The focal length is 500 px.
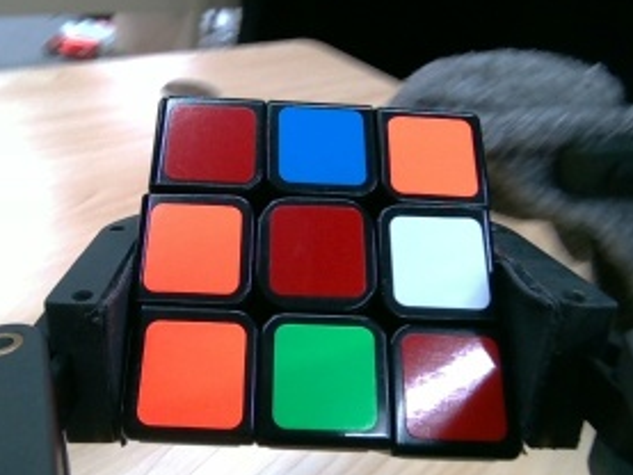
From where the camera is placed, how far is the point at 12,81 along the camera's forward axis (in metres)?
0.36

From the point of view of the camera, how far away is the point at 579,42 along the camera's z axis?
2.793 ft

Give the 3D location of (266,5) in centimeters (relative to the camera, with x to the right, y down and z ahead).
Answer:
(-14.3, -65.1, 138.7)

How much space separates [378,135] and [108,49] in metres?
2.17

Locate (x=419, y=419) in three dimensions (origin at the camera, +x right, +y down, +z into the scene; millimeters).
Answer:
(16, 29, 81)

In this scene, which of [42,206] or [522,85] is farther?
[42,206]

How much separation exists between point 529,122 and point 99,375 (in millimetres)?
196

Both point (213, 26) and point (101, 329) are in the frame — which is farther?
point (213, 26)

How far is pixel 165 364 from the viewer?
0.08 meters

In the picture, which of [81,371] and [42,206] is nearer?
[81,371]

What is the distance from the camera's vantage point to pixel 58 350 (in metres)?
0.07

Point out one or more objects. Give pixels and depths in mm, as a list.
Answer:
- cube (318, 270): 86 mm

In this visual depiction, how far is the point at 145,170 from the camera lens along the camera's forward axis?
31.1 cm

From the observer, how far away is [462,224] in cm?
9.3

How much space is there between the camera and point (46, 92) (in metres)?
0.36

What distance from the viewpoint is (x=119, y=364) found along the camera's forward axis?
0.08m

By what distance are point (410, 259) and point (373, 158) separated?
0.02 metres

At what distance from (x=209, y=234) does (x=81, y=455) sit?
12.6cm
